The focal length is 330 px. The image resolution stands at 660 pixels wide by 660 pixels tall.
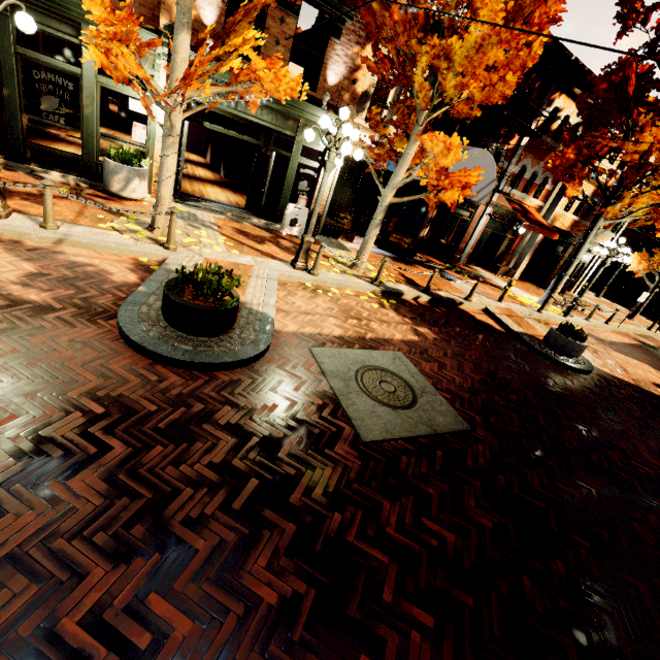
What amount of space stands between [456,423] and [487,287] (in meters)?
11.6

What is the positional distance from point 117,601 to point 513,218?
20981 millimetres

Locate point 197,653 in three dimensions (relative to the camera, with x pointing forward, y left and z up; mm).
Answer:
(2072, 832, -2030)

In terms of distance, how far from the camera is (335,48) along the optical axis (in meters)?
9.69

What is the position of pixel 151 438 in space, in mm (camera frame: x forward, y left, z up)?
(3240, 1757, -1068)

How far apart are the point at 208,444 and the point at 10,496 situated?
147 centimetres

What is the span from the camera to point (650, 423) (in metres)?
7.68

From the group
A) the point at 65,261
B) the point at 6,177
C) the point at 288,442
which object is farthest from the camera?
the point at 6,177

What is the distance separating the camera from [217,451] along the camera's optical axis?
3.35 m

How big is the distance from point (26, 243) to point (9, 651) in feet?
19.7

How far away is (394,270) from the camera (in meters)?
11.9

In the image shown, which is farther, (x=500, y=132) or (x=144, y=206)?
(x=500, y=132)

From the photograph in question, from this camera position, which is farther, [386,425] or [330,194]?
[330,194]

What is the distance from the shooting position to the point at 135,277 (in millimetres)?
5805

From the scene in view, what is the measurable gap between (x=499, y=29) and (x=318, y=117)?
528 cm

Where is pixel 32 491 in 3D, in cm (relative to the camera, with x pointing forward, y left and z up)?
(254, 229, -124)

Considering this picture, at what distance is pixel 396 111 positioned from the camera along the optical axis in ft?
26.9

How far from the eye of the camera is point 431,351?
7.20 metres

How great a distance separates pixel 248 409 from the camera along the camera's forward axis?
3980 millimetres

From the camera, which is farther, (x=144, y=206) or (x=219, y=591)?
(x=144, y=206)

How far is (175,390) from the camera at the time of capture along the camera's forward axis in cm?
388

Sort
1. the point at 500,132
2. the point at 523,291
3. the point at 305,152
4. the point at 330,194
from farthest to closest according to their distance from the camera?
1. the point at 305,152
2. the point at 523,291
3. the point at 500,132
4. the point at 330,194

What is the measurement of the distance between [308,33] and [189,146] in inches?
444
